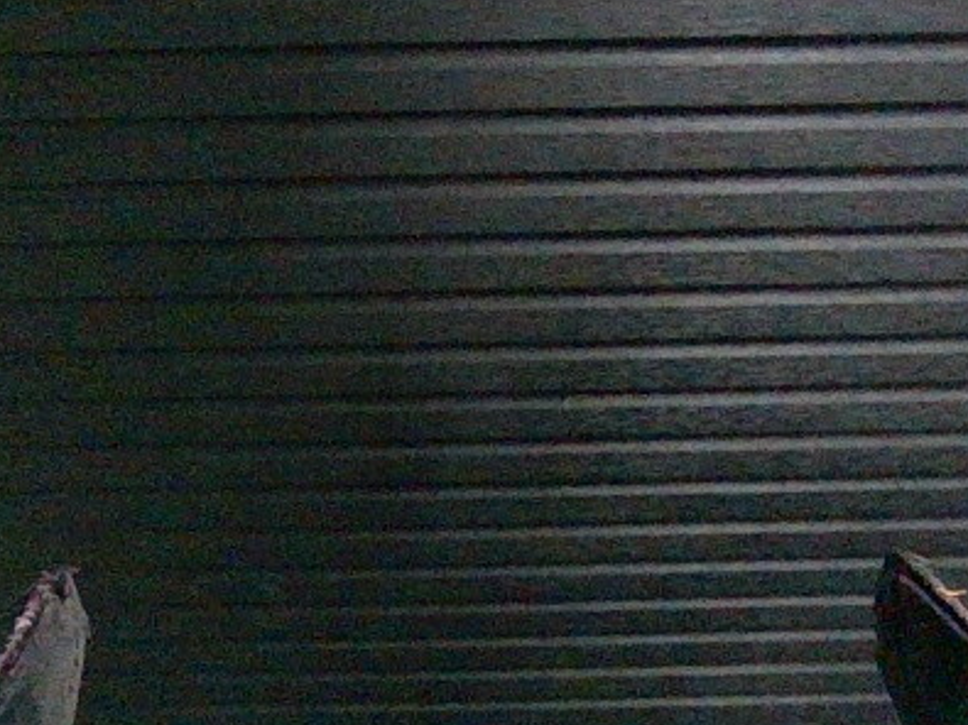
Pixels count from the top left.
**How far does the hand need to go straight ahead to be even with the slatted checkout at <388, 246> in cm? Round it. Just the number.**
26

